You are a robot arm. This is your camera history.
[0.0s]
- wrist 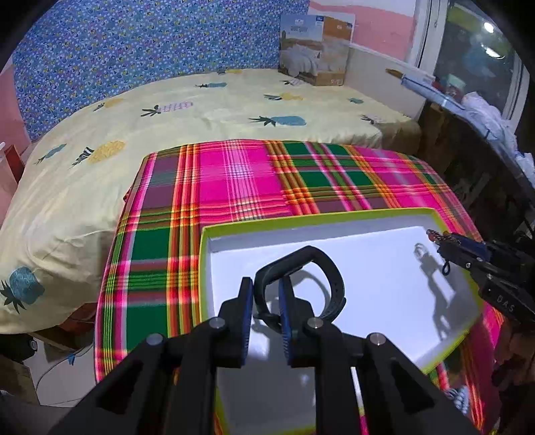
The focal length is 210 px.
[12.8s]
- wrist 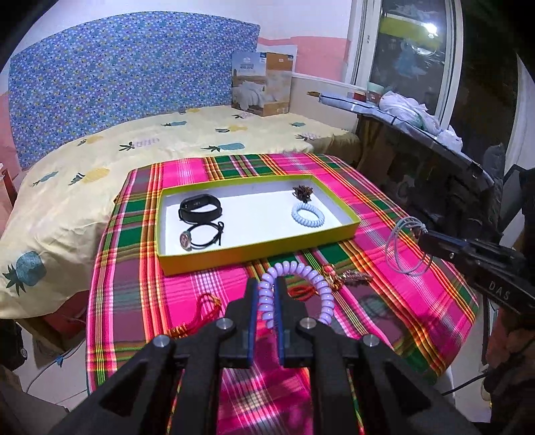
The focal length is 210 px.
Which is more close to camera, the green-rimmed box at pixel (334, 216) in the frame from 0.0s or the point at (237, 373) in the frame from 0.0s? the point at (237, 373) in the frame from 0.0s
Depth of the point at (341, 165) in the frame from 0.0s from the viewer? approximately 285 mm
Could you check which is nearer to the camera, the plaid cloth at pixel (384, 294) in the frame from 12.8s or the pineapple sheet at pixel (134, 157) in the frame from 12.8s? the plaid cloth
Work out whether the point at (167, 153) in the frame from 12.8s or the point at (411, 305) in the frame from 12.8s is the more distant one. the point at (167, 153) in the frame from 12.8s
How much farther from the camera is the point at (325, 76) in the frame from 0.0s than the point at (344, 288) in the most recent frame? 783 mm
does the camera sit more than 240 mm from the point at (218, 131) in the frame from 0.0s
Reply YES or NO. YES
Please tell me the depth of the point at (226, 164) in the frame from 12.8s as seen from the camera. approximately 452 mm
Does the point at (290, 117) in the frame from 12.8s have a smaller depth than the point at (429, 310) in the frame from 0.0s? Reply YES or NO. NO
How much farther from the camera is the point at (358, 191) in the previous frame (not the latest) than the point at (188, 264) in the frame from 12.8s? 38 mm
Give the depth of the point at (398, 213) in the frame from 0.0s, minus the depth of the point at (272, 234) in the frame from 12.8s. -96 mm
